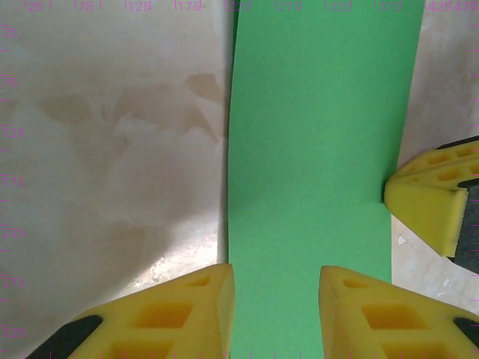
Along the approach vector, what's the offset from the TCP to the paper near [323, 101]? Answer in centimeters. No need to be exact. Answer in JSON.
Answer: {"answer_cm": 6}
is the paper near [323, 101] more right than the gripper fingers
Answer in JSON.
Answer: {"answer": true}
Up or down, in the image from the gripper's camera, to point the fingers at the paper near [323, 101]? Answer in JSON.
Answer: {"answer": "up"}
